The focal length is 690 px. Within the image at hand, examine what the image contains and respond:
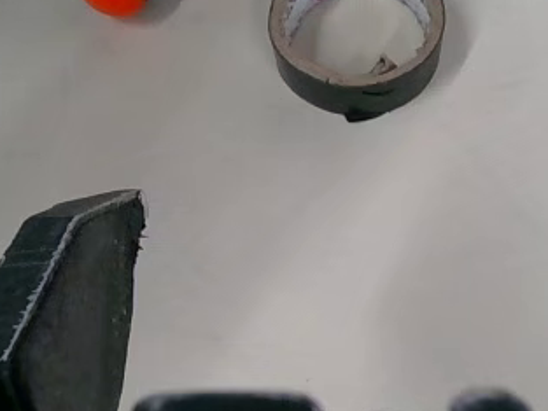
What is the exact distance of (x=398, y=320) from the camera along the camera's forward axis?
0.194m

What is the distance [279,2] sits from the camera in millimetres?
215

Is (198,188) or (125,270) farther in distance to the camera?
(198,188)

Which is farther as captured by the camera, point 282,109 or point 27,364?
point 282,109

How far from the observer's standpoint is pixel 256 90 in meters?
0.224

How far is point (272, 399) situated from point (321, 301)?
0.146 meters

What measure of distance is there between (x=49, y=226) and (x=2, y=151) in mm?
161

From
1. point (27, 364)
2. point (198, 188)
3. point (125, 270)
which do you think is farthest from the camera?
point (198, 188)

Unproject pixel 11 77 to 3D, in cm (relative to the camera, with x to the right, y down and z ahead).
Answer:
(-8.6, -4.2, 23.2)

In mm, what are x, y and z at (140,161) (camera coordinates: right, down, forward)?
(-41, -14, 219)

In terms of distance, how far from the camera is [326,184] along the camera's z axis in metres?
0.210

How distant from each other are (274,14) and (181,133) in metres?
0.047

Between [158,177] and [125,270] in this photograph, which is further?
[158,177]

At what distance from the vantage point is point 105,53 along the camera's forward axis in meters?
0.232

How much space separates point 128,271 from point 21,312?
0.114ft

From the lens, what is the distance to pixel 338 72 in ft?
0.726

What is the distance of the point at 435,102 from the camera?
21.5 cm

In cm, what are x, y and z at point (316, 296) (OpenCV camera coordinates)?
(1.2, 2.6, 20.1)

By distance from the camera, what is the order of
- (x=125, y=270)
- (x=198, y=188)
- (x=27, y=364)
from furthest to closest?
(x=198, y=188) → (x=125, y=270) → (x=27, y=364)

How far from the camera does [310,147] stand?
0.215m

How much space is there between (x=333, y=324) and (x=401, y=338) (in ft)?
0.064

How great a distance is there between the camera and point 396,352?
0.630 ft

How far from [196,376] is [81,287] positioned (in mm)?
129
